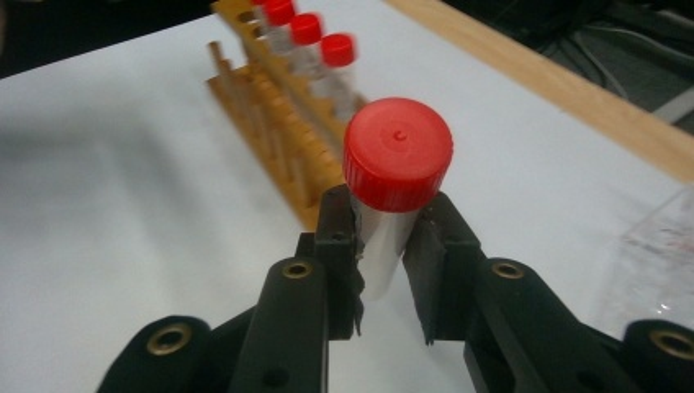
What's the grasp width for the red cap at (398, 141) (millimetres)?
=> Around 16 mm
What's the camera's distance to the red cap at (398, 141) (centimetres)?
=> Around 5.5 cm
